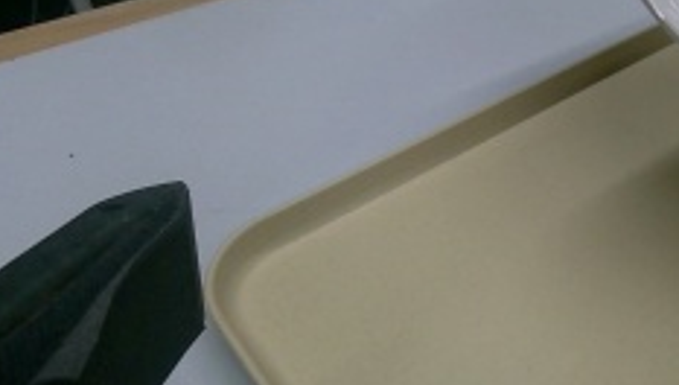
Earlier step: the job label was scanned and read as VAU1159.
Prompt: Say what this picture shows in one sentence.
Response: A beige tray with a rounded corner rests on a pale surface, with a dark gripper finger at the left.

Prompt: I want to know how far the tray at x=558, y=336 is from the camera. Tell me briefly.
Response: Around 0.202m.

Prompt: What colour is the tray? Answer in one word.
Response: Beige

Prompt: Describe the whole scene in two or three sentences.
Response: A shallow beige tray with a raised rim fills much of the right side of the view and sits on a pale, whitish surface. A dark gripper finger reaches in from the lower left, close to the tray's rounded corner. A light wood-coloured strip runs along the top left, and a bit of something clear shows at the top right.

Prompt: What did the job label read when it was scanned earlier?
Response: The job label read VAU1159.

